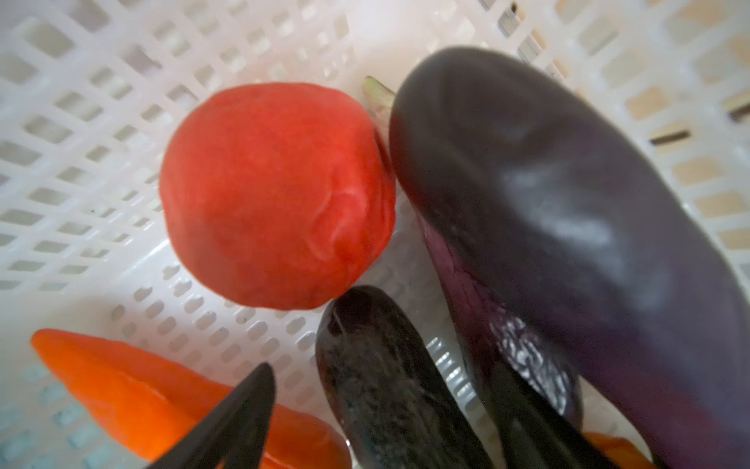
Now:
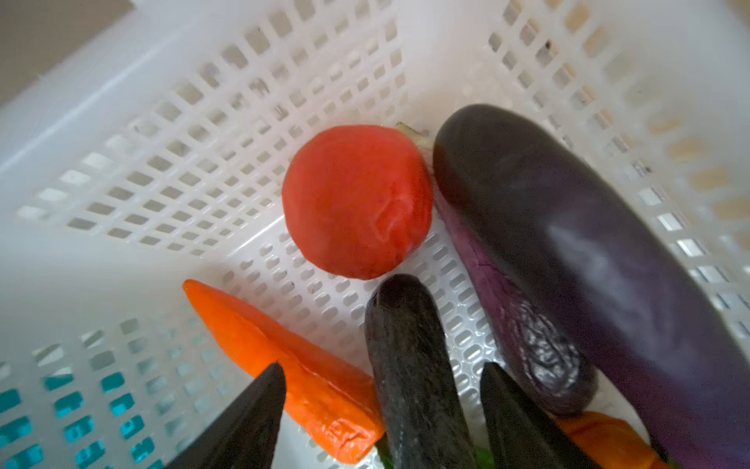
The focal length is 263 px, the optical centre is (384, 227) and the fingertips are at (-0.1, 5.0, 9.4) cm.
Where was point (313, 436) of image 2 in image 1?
out of view
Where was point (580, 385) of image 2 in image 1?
[574, 407]
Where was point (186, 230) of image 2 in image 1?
[15, 258]
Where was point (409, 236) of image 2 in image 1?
[365, 248]
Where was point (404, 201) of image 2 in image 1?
[353, 196]
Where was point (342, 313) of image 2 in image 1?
[285, 345]
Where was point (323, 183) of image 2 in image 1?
[220, 173]
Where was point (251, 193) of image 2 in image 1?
[129, 193]
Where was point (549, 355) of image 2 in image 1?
[540, 378]
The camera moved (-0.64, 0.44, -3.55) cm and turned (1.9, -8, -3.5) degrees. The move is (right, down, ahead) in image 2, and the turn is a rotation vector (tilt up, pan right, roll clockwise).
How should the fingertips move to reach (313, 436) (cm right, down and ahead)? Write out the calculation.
Same point in image 1: out of view, so can't triangulate
Estimated depth ≈ 13.3 cm
Right of the camera ≈ -3.6 cm
Down from the camera ≈ 9.9 cm
From the fingertips = (right, down, depth) - fingertips = (-3.6, 9.9, 13.3) - (-0.1, 5.0, 9.4) = (-3.5, 4.9, 3.9) cm
Between the fingers? no
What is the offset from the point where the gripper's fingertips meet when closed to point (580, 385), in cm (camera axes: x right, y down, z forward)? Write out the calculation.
Same point in image 1: (574, 407)
Lens distortion: small
Without the rotation = (574, 407) rotated by (-1.9, 8, 3.5) degrees = (629, 458)
Shift in y = 458 - 385 = 73 px
Pixels from centre = 458 - 227 = 231 px
Depth = (focal length · move down - pixels from centre · move ahead) / shift = (263 · 0.44 - 231 · (-3.55)) / 73 = (115.72 - (-820.05)) / 73 = 935.77 / 73 = 12.8 cm
Right of the camera ≈ 9.5 cm
Down from the camera ≈ 7.2 cm
From the fingertips = (right, down, depth) - fingertips = (9.5, 7.2, 12.8) - (-0.1, 5.0, 9.4) = (9.6, 2.2, 3.4) cm
Between the fingers? no
